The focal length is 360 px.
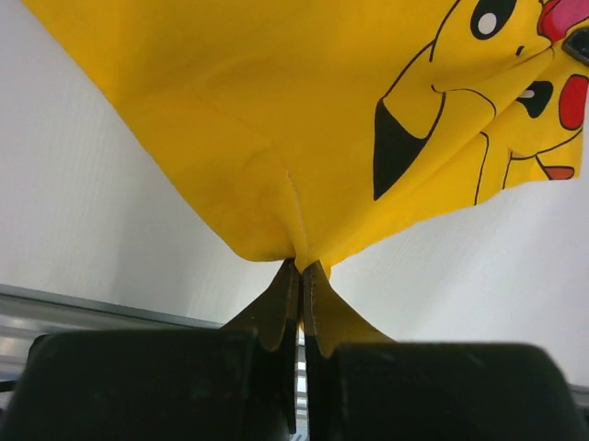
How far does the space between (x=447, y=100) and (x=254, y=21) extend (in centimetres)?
12.5

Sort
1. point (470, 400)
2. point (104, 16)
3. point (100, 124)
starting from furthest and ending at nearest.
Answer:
point (100, 124), point (104, 16), point (470, 400)

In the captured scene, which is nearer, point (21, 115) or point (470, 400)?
point (470, 400)

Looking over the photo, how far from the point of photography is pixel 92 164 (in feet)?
0.734

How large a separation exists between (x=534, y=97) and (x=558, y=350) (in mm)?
336

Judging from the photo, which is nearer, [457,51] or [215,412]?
[215,412]

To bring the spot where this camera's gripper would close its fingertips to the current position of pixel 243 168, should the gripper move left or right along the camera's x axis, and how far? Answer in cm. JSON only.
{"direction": "left", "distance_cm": 3.5}

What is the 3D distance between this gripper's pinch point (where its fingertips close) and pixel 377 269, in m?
0.174

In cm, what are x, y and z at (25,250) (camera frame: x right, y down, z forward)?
(-18.6, 2.0, 24.1)

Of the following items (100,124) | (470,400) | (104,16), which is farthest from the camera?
(100,124)

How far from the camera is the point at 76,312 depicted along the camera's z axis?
0.888 ft

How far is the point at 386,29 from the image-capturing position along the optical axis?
204mm

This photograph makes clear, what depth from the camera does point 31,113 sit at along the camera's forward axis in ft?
0.669

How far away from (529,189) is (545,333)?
8.07 inches

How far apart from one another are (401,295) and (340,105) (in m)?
0.192

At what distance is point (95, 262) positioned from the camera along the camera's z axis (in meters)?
0.255

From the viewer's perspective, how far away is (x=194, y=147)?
21.4 centimetres

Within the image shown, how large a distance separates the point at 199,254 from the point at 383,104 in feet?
0.544

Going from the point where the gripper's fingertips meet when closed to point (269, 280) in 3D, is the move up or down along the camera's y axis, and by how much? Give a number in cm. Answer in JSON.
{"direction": "down", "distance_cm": 2.9}

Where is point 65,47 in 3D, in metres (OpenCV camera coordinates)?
(-0.125, -0.093, 0.190)

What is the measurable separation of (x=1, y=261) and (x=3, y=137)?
0.089 meters

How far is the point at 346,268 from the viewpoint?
0.302 metres

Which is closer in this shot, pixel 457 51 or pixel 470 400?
pixel 470 400

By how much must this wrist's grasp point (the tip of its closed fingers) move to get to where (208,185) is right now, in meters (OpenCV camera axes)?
(-0.058, -0.042, 0.077)

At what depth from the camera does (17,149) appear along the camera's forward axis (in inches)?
8.32

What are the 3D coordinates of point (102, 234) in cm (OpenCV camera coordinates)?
(-13.6, 0.9, 24.6)

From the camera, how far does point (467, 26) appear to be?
21.1 centimetres
